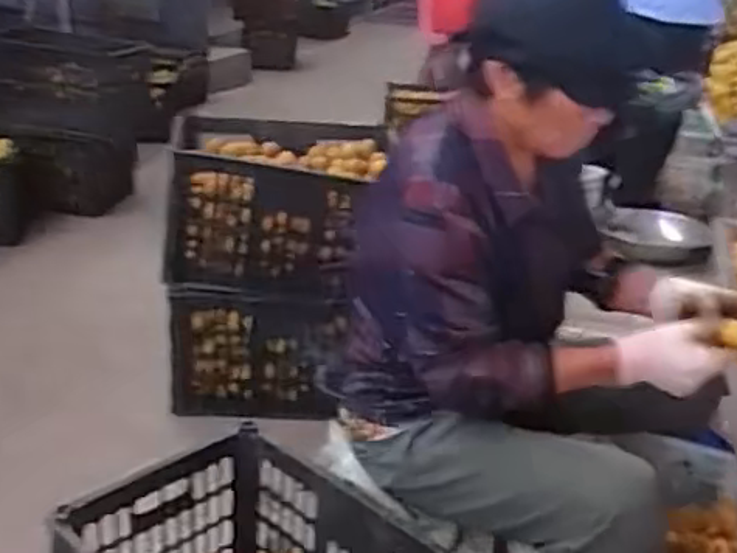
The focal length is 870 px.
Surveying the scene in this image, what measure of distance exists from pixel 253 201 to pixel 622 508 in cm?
89.2

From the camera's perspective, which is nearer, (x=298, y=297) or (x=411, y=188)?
(x=411, y=188)

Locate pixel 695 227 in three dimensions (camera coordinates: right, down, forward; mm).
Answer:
(999, -149, 2679)

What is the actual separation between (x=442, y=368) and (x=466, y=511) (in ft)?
0.676

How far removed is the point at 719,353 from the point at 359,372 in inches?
17.87

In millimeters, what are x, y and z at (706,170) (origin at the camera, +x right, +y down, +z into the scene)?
(1012, -318, 2628)

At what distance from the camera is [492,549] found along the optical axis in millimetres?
1109

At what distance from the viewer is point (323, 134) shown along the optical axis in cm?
185.7

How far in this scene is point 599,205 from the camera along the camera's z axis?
2796 mm

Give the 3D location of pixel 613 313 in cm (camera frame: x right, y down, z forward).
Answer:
(33.8, 5.0, 120.8)

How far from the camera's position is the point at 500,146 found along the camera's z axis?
3.377 feet

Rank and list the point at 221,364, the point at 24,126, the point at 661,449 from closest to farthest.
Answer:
the point at 661,449, the point at 221,364, the point at 24,126

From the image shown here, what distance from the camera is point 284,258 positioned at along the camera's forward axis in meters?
1.618

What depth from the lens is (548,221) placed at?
113.5 centimetres

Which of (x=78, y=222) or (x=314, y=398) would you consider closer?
(x=314, y=398)

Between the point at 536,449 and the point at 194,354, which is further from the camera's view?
the point at 194,354

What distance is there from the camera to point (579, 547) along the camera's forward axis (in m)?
0.985

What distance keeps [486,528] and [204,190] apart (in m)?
0.832

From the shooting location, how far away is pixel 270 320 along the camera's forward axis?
64.71 inches

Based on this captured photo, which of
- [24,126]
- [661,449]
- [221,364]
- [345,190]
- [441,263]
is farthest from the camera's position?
[24,126]

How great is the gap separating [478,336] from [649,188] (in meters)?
1.905

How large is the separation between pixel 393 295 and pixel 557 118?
0.927 ft

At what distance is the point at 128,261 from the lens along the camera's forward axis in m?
2.387
